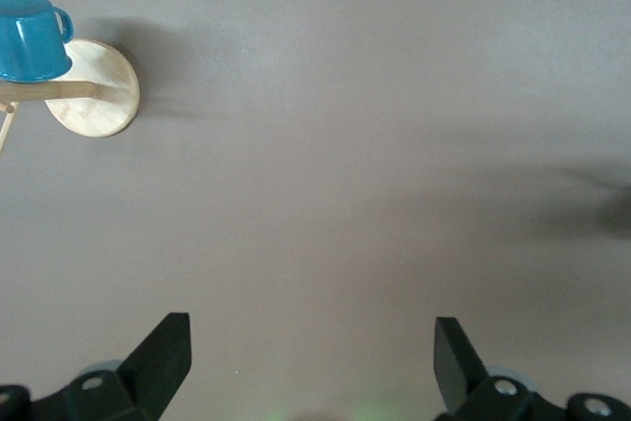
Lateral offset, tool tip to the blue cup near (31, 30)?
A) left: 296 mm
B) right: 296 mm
A) left: 296 mm
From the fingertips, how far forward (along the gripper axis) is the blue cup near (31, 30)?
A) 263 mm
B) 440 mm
A) 263 mm
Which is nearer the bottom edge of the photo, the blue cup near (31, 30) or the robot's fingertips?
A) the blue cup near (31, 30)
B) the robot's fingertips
B) the robot's fingertips
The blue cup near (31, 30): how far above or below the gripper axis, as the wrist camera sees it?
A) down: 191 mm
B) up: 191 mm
B) up: 191 mm
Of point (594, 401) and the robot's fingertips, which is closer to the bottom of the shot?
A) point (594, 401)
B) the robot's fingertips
A) point (594, 401)
